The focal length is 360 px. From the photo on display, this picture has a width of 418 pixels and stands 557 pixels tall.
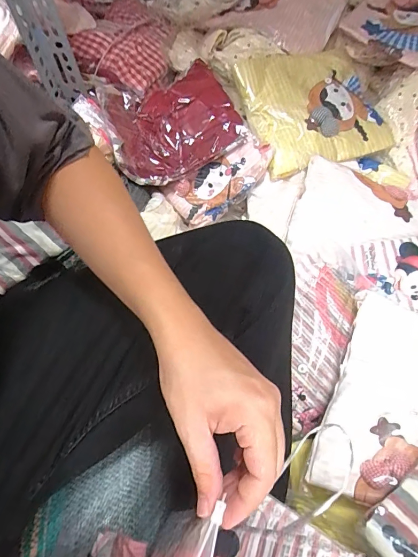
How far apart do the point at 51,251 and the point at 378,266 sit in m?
0.48

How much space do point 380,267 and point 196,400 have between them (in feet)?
1.31

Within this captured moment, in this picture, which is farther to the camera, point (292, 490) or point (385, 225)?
point (385, 225)

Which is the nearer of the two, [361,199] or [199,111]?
[361,199]

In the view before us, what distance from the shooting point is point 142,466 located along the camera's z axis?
1.384 feet

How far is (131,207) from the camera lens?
31.8 cm

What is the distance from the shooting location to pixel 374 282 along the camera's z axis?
521 millimetres

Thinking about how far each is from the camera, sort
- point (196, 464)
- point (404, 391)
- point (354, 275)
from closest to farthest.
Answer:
point (196, 464), point (404, 391), point (354, 275)

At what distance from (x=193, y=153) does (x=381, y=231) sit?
334 millimetres

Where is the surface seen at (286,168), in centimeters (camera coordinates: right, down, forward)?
(13.3, -18.9, 61.6)

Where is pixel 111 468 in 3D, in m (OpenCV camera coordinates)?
(-0.111, 0.218, 0.414)

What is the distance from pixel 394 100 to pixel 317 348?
1.692ft

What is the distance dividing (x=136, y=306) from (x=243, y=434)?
0.12m

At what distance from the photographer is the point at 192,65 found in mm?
678

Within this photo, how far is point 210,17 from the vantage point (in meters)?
0.71

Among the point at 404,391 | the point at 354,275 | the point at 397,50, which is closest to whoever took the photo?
the point at 404,391

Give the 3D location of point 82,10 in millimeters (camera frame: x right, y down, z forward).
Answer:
(-255, -542, 727)

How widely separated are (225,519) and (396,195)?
0.54 meters

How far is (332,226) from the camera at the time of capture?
530mm

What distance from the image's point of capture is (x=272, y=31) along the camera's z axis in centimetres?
66.5

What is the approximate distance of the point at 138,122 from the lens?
66.0 centimetres

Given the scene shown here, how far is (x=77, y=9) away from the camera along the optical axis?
723mm

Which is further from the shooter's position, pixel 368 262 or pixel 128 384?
pixel 368 262
